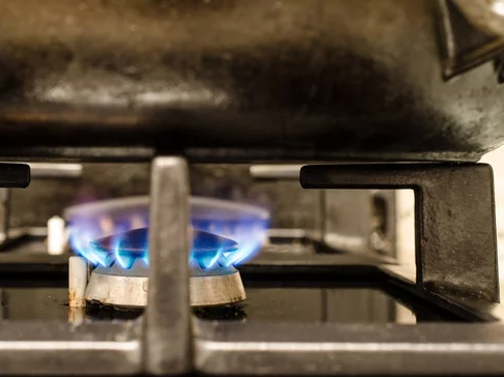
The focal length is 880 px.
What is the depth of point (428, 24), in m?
0.245
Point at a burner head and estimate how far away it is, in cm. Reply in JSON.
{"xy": [135, 270], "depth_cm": 29.0}
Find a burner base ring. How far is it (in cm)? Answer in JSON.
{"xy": [139, 289], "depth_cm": 28.3}
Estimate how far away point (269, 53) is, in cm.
24.4
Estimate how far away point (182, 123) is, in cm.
25.2
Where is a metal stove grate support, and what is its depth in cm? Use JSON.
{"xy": [438, 220], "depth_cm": 30.1}
